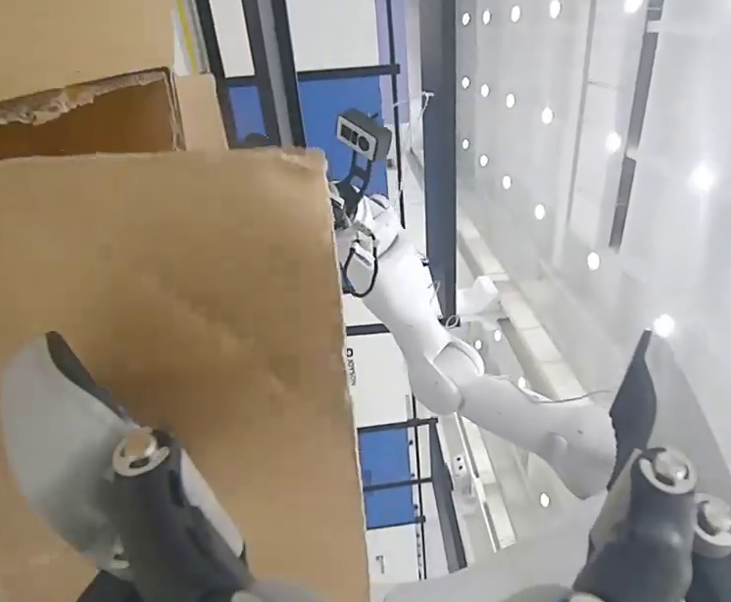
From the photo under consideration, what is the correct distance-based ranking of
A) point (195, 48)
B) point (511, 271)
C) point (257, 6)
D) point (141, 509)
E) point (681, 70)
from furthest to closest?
point (511, 271) → point (681, 70) → point (195, 48) → point (257, 6) → point (141, 509)

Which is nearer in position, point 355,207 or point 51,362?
point 51,362

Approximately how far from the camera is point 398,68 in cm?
283.6

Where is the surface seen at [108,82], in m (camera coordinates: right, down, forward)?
(-0.137, -0.117, 0.262)

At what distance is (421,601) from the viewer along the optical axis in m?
0.520

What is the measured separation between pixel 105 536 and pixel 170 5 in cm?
35.1

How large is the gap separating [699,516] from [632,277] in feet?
19.338

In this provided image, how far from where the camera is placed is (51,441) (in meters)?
0.087

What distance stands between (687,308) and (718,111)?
1.958 metres

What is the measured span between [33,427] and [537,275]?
6.678 meters

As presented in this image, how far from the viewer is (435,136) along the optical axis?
102.8 centimetres

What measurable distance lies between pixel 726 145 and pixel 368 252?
16.167 feet

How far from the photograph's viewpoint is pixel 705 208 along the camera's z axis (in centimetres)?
427.1

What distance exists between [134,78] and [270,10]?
2.555ft

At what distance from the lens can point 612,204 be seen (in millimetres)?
5154

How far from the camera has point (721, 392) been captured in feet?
14.552

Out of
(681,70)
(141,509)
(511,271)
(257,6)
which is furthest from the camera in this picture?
(511,271)

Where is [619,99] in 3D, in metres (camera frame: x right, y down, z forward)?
(2.743, -2.196, 4.831)

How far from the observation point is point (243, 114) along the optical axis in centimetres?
292.4

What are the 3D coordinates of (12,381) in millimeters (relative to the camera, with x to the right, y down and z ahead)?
(-67, 15, 92)

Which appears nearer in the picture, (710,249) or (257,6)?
(257,6)

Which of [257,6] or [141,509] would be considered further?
[257,6]

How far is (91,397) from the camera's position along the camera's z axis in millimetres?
93
